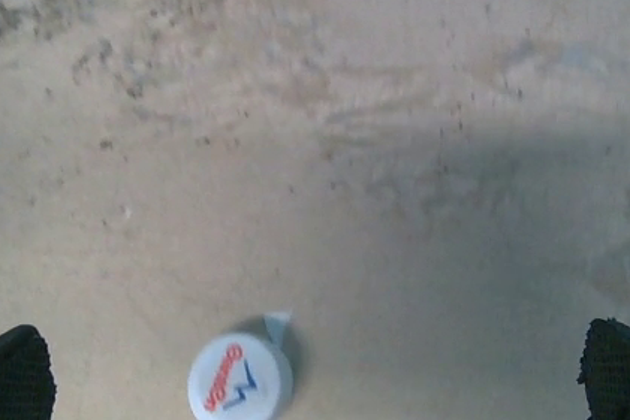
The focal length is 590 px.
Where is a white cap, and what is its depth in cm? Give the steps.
Location: (241, 377)
Edge pixels: (189, 385), (292, 385)
Size in pixels = 292 - 189 = 103 px
True size ≈ 3.3 cm
Distance from the camera = focal length · true size / size in pixels = 590 · 3.3 / 103 = 18.9 cm
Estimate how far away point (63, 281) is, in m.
0.225
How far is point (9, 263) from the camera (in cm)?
23.4
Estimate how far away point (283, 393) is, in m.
0.183
